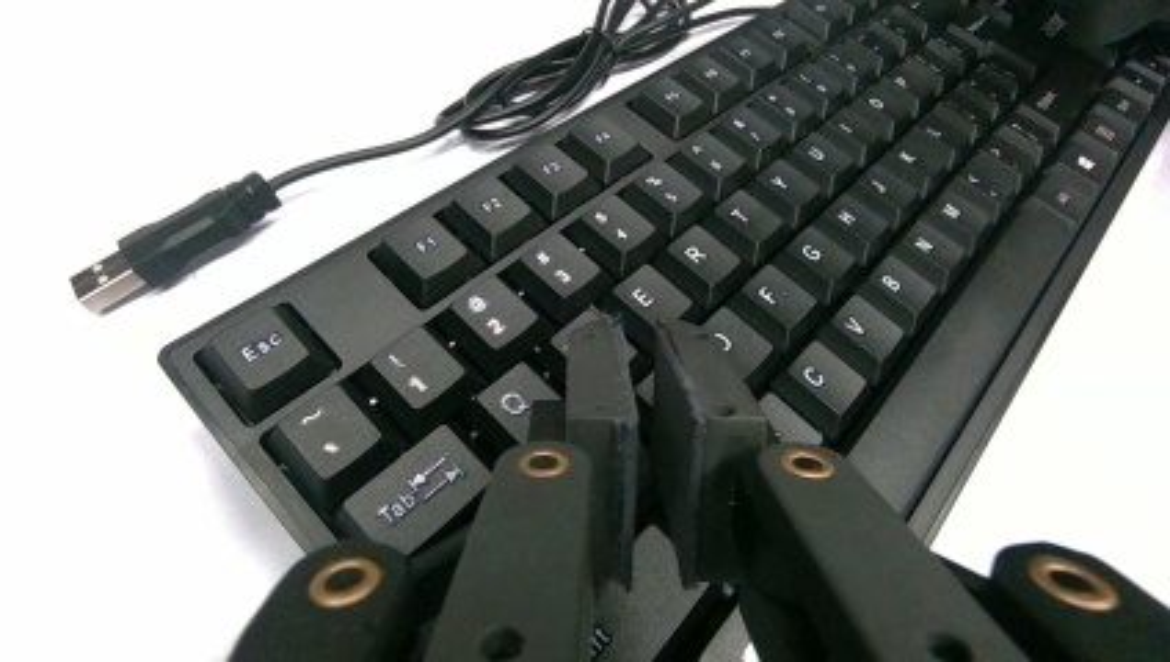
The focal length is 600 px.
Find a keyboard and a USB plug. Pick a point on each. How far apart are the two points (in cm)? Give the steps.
Keyboard: at (840, 194), depth ≈ 16.6 cm
USB plug: at (161, 249), depth ≈ 13.3 cm
Offset across the image ≈ 16.7 cm
Depth offset = 16.6 - 13.3 = 3.3 cm
Distance = sqrt(offset across the image^2 + depth offset^2) = sqrt(16.7^2 + 3.3^2) = 17.0 cm
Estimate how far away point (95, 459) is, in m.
0.12
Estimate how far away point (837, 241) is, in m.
0.15
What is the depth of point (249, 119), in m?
0.17
